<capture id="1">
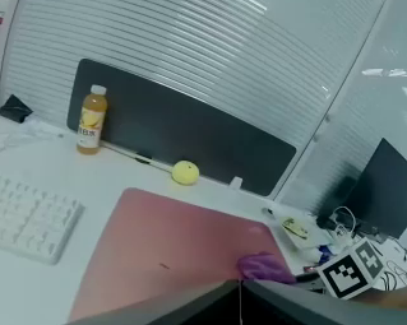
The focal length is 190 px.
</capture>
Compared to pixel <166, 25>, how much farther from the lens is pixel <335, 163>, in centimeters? About 18.5 cm.
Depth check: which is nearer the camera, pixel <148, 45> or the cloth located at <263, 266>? The cloth located at <263, 266>.
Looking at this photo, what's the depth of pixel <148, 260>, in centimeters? About 32.0 cm.
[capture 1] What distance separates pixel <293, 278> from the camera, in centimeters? About 30.9 cm.
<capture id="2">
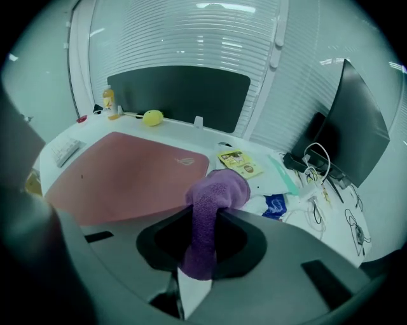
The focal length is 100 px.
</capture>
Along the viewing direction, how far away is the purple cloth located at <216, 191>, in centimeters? About 9.8 cm.
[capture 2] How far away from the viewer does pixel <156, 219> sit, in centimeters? About 6.1 cm.
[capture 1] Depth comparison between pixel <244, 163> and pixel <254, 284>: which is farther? Pixel <244, 163>.
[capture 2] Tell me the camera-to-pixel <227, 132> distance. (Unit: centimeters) About 41.0 cm.
